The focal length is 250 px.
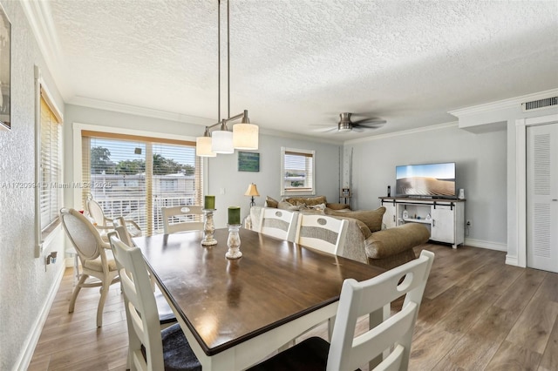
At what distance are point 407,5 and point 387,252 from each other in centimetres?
207

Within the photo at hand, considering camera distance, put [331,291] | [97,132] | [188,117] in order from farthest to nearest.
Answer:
[188,117] → [97,132] → [331,291]

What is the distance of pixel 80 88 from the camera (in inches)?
125

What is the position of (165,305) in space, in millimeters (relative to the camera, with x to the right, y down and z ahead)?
(-700, 738, 1564)

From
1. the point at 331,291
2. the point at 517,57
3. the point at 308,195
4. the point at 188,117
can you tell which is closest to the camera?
the point at 331,291

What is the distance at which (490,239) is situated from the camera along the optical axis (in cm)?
456

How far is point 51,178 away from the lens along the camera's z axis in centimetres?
285

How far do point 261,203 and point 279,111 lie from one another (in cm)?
211

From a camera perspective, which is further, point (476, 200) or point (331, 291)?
point (476, 200)

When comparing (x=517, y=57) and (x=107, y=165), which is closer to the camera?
(x=517, y=57)

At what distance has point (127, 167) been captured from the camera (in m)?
3.94

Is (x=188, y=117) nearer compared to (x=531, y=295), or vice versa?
(x=531, y=295)

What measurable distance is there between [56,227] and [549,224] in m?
6.06

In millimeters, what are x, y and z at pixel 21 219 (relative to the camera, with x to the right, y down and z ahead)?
(-1674, 218, 1651)

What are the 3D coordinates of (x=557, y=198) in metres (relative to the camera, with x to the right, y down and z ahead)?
(3.60, 0.17, 3.28)

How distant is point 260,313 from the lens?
84cm

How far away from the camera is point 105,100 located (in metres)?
3.63

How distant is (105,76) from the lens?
9.27 feet

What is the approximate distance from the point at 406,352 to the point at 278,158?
504 centimetres

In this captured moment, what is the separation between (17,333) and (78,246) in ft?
2.69

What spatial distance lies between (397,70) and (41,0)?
3.00 metres

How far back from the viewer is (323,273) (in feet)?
3.95

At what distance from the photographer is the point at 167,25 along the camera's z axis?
1.95 meters
